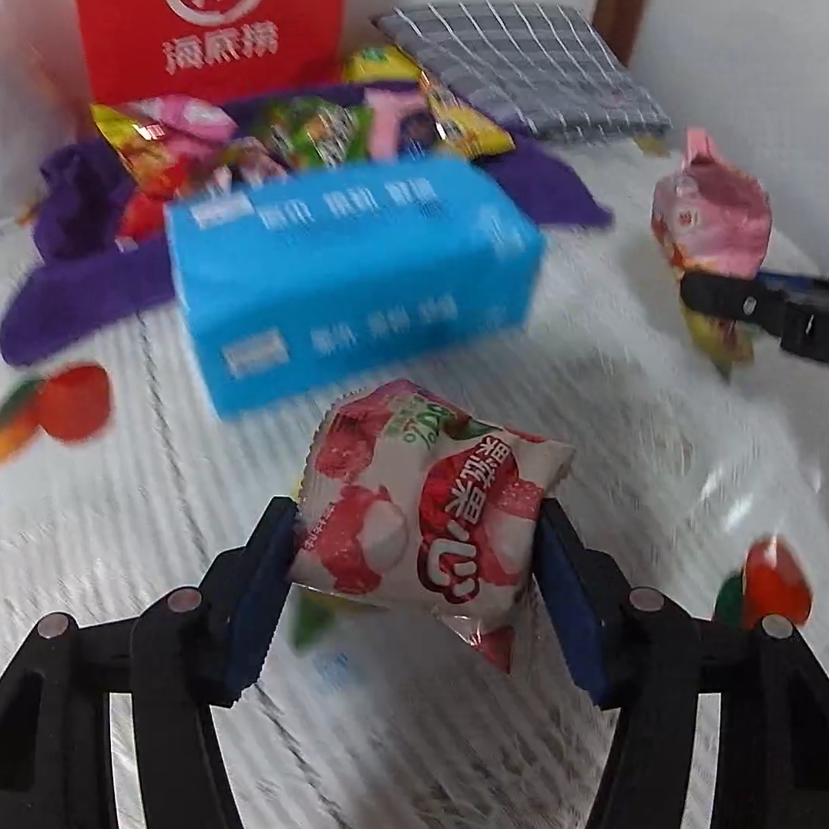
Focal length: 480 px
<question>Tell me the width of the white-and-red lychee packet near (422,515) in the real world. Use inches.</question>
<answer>About 2.2 inches.</answer>
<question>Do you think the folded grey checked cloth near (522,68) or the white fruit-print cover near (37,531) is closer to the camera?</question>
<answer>The white fruit-print cover is in front.</answer>
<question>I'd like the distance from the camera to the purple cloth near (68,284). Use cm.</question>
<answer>It's roughly 18.4 centimetres from the lens.</answer>
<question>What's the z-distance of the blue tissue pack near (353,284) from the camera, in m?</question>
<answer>Roughly 0.167 metres.</answer>
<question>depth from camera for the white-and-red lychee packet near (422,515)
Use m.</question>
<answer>The white-and-red lychee packet near (422,515) sits about 0.097 metres away.</answer>
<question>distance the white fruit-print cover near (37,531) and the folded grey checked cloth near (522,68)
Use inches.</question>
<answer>22.5 inches</answer>
